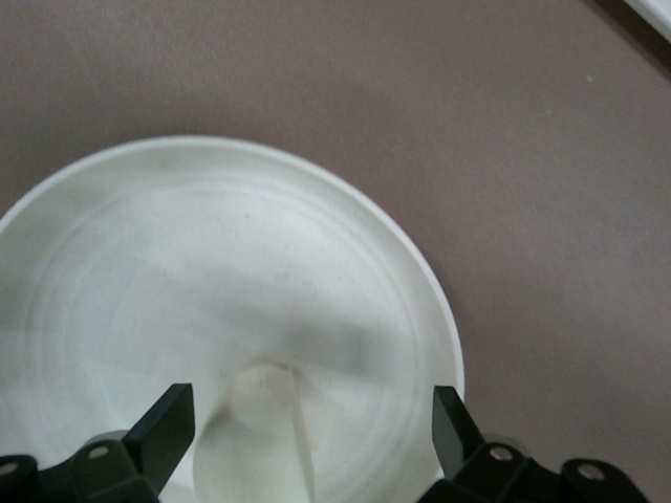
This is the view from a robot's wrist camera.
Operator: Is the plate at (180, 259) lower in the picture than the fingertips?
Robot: no
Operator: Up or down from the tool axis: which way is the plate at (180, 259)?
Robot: up
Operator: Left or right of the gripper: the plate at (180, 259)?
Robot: left
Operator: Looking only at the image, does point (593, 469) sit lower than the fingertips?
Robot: yes
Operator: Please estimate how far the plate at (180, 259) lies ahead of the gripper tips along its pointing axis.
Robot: 0.8 centimeters
